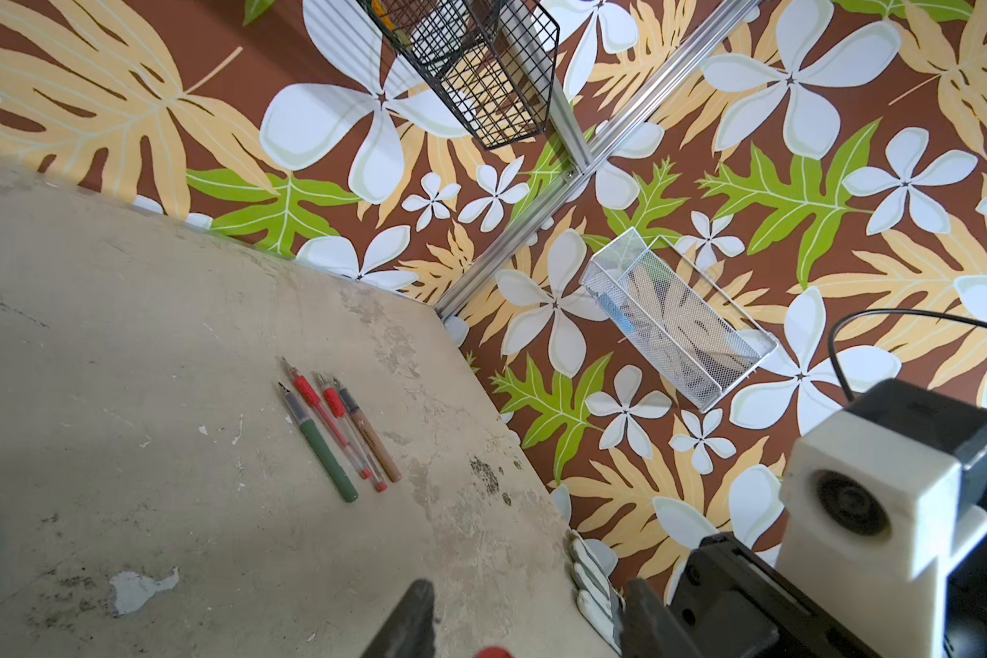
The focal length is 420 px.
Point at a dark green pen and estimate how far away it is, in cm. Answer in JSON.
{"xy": [293, 401], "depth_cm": 38.0}
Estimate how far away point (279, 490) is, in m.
0.323
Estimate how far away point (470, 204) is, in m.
0.708
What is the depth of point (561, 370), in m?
0.790
